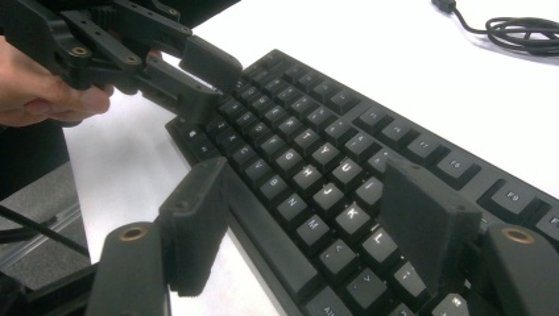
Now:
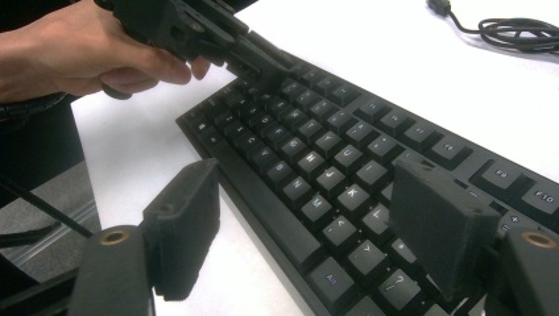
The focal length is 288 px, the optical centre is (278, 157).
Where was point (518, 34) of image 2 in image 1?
[528, 36]
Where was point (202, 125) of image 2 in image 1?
[192, 132]
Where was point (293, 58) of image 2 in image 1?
[289, 60]
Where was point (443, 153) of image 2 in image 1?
[449, 170]
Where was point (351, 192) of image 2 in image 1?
[350, 213]
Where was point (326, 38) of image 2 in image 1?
[324, 37]
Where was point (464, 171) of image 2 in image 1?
[472, 191]
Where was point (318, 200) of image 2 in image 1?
[314, 221]
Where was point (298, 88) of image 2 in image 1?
[294, 93]
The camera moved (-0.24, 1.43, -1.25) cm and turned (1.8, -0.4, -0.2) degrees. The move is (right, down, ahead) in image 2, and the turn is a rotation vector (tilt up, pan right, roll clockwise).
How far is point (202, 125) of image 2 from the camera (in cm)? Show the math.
In image 1: (192, 132)
Lens distortion: small
With the camera's turn undone = (192, 132) rotated by (-1.8, 0.4, 0.2) degrees = (194, 141)
Parallax in y = 141 − 125 = 16 px
Pixels from centre = 141 − 157 = -16 px
Depth = (focal length × move down − pixels from centre × move ahead) ÷ parallax = (288 × 1.43 − (-16) × (-1.25)) ÷ 16 = (411.84 − 20) ÷ 16 = 391.84 ÷ 16 = 24.5 cm
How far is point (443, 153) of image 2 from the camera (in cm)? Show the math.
In image 1: (449, 170)
Lens distortion: small
With the camera's turn undone = (449, 170) rotated by (-1.8, 0.4, 0.2) degrees = (452, 180)
Parallax in y = 180 − 153 = 27 px
Pixels from centre = 180 − 157 = 23 px
Depth = (focal length × move down − pixels from centre × move ahead) ÷ parallax = (288 × 1.43 − 23 × (-1.25)) ÷ 27 = (411.84 − (-28.75)) ÷ 27 = 440.59 ÷ 27 = 16.3 cm
